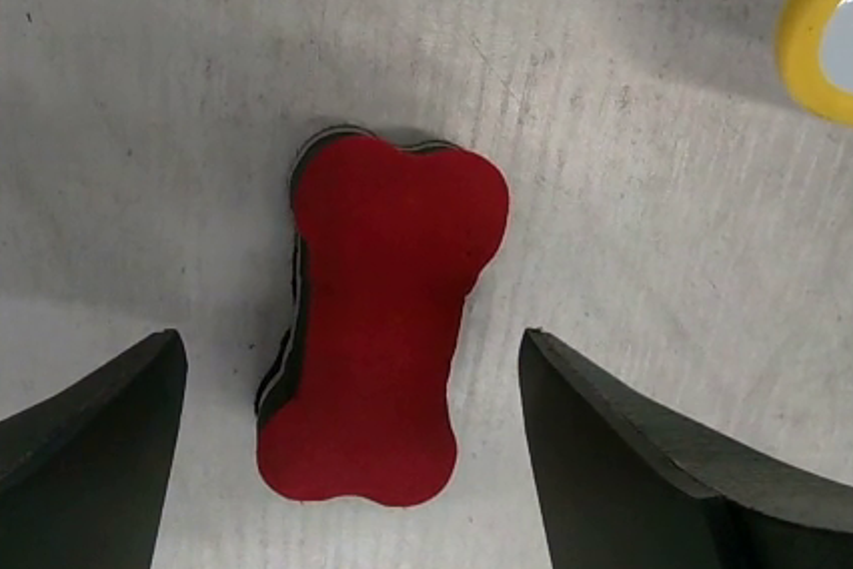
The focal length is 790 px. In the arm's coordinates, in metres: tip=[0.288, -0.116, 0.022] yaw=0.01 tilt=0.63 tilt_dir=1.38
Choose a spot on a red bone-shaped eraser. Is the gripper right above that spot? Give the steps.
Red bone-shaped eraser: pixel (375, 325)
Going straight down, the gripper lands at: (349, 347)
Gap right in the picture ≈ 0.004 m
Gap up in the picture ≈ 0.007 m
Picture right, in the arm's axes = (cos(yaw), sin(yaw)) = (cos(0.01), sin(0.01)) = (1.000, 0.010)
Picture up, in the arm's axes = (-sin(yaw), cos(yaw)) = (-0.010, 1.000)
Move = gap right × picture right + gap up × picture up = 0.004 × (1.000, 0.010) + 0.007 × (-0.010, 1.000) = (0.004, 0.007) m
Goal = tip + move = (0.288, -0.116) + (0.004, 0.007) = (0.292, -0.109) m
Distance to move = √(0.004² + 0.007²) = 0.008 m
Lined up (within 0.02 m)? 0.008 < 0.02, so yes
